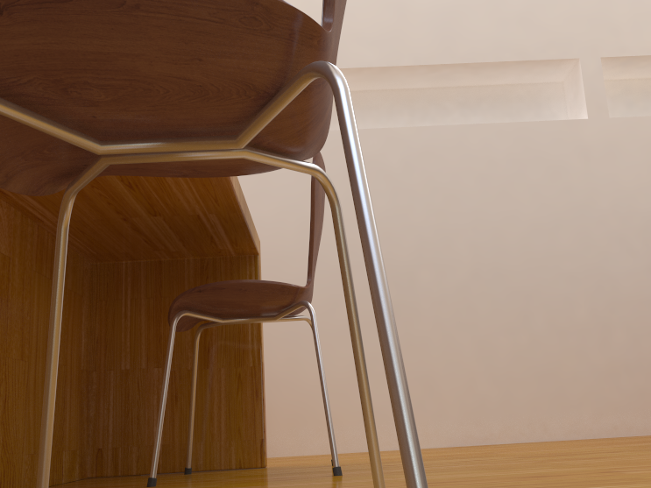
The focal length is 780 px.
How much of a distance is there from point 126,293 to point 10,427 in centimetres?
62

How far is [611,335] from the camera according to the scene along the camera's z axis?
283cm

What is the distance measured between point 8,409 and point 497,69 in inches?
91.9

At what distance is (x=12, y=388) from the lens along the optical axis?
1.54m

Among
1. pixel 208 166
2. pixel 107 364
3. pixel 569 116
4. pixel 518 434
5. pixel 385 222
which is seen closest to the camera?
pixel 208 166

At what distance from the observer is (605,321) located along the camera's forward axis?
2.84 m

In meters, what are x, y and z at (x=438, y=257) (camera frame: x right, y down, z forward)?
(0.42, 0.05, 2.89)

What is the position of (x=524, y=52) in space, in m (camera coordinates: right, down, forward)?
(0.80, -0.77, 3.08)

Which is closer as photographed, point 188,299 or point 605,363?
point 188,299

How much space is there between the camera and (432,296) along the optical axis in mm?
2859

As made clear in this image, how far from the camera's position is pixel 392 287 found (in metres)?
2.87

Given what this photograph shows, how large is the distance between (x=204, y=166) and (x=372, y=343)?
2108mm

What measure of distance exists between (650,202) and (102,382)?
210 cm

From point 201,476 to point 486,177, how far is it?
5.51ft

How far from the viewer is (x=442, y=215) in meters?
2.93

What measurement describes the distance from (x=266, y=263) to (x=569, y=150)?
1.25 metres

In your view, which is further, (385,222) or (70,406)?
(385,222)

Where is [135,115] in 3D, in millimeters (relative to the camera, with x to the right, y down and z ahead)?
(-158, -107, 648)

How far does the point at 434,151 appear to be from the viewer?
299 centimetres

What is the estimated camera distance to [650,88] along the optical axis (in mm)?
3284

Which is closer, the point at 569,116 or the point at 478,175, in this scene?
the point at 478,175

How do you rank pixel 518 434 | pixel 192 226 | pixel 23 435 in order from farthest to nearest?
pixel 518 434 → pixel 192 226 → pixel 23 435

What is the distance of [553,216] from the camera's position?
2928mm
